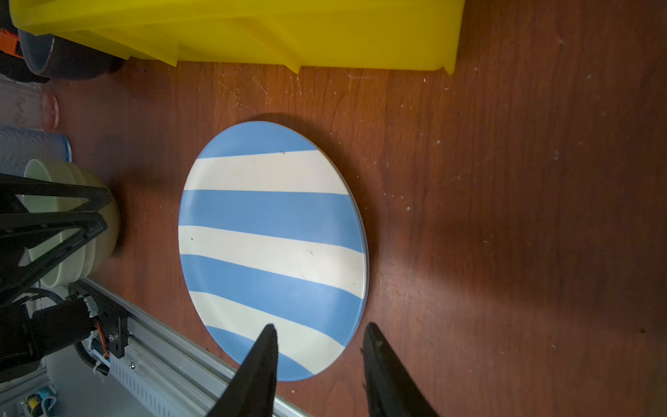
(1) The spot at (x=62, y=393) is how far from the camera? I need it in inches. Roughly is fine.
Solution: 20in
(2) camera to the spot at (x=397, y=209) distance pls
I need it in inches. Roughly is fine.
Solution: 6in
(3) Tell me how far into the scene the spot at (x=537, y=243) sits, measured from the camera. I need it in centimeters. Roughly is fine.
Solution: 12cm
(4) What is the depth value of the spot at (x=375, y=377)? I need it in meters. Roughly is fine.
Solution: 0.08m
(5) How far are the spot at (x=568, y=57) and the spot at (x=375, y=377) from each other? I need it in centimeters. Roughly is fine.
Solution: 16cm
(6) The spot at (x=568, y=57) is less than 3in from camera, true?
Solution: No
